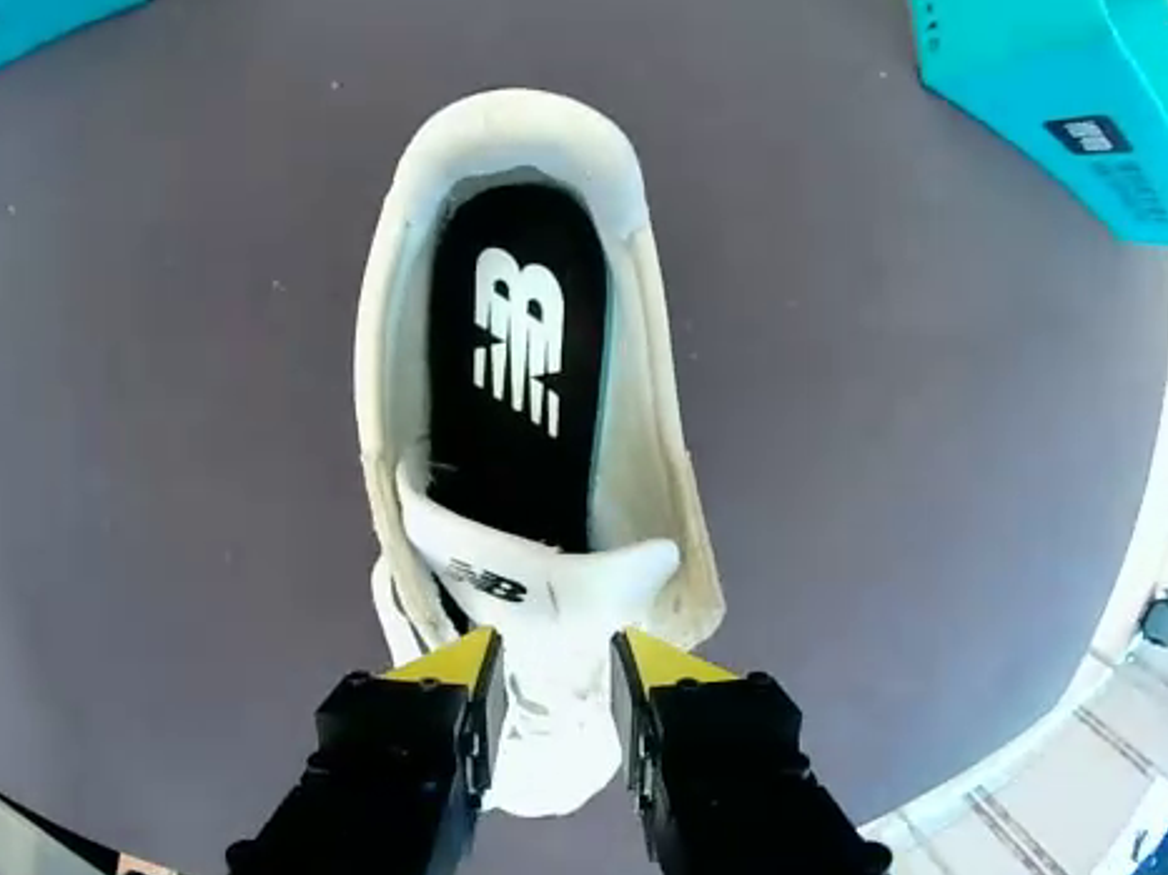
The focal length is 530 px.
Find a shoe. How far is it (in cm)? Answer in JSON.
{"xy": [530, 472], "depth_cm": 17.7}
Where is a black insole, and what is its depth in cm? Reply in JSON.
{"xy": [517, 264], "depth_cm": 15.7}
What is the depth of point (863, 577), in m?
0.272
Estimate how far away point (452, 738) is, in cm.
7.4
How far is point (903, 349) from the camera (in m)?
0.237
